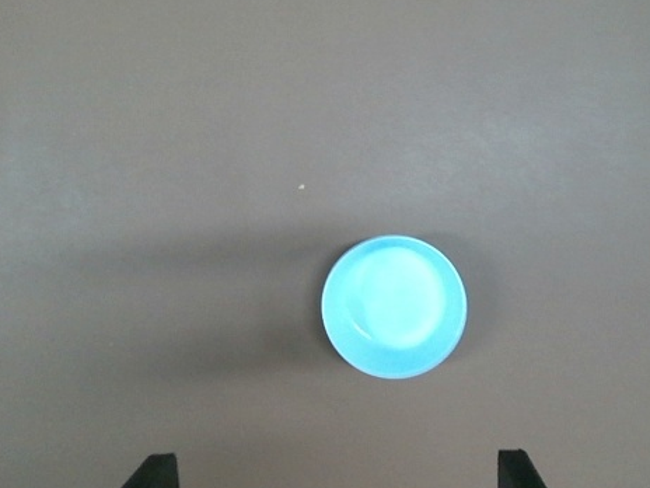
The gap between the jaw tips and the blue bowl seen at <394, 300> is about 32.5 centimetres.
